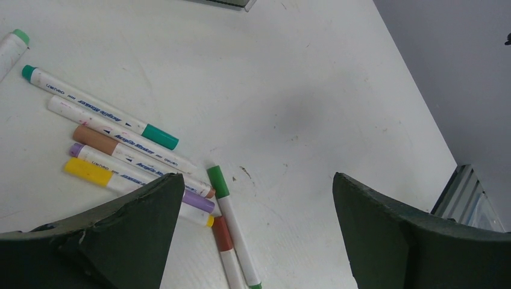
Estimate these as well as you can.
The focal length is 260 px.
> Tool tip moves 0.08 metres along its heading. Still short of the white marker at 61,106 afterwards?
No
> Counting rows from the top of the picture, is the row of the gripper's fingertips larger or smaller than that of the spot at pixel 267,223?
Smaller
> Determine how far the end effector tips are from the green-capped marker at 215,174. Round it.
0.11 metres
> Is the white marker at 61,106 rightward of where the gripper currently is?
No
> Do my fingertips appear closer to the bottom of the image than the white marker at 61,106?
Yes
